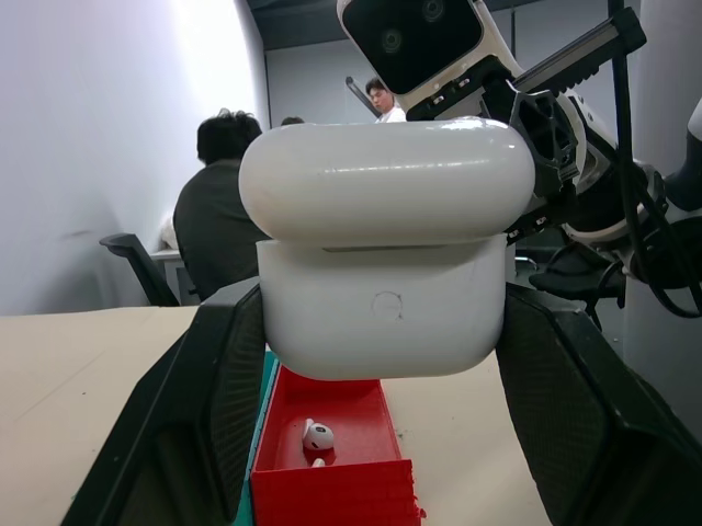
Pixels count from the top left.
Depth of the surface at (504, 64) from the viewer? Around 155 mm
Depth of the surface at (149, 395) from the viewer? Around 63 mm
Depth of the surface at (359, 237) from the viewer? Around 78 mm
Depth of the surface at (456, 274) from the viewer? Around 84 mm
